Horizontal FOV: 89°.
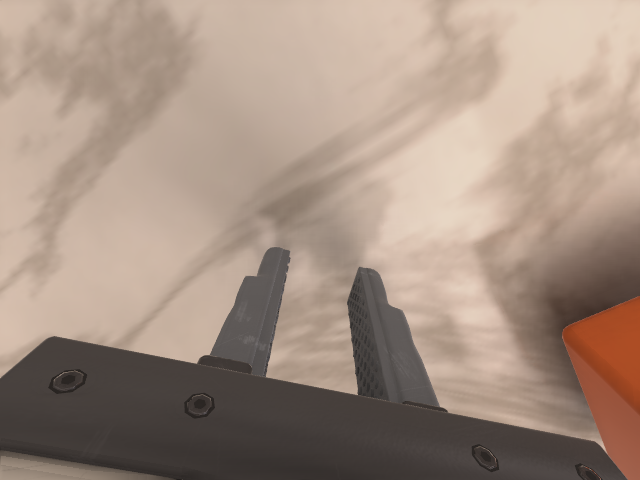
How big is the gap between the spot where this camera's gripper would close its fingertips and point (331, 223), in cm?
2.7

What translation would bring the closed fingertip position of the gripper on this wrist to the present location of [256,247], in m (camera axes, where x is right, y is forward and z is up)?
(-0.032, 0.015, 0.013)

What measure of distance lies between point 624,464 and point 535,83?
185 mm

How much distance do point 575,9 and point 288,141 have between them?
0.403 feet

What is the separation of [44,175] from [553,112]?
0.23 m

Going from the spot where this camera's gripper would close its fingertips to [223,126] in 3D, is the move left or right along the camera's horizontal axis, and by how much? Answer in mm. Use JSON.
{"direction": "left", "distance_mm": 42}

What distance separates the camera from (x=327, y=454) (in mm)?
52

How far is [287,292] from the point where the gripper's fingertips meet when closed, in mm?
32

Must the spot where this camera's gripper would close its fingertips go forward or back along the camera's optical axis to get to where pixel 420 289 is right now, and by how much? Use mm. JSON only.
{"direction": "forward", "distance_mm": 23}

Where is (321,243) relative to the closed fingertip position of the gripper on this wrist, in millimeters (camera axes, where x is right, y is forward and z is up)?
(1, 13, 15)

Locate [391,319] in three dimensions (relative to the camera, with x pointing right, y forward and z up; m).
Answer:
(0.025, 0.114, -0.028)

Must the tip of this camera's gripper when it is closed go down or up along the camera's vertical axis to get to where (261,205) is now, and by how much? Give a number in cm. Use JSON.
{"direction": "up", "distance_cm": 3.4}

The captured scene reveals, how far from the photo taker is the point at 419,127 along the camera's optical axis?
0.471ft

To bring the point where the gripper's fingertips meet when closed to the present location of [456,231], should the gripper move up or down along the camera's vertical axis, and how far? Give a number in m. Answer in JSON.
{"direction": "up", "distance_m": 0.021}

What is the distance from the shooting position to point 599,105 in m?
0.14

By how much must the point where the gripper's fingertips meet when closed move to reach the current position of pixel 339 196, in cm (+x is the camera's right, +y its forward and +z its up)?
(0.9, 0.4, 3.8)

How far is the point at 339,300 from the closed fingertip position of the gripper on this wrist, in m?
0.03

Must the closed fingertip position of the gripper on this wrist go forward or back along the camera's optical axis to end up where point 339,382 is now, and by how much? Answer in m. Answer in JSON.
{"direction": "forward", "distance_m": 0.049}

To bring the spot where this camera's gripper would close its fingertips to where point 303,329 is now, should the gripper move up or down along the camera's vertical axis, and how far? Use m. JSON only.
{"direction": "down", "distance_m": 0.034}

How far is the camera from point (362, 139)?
0.15 m
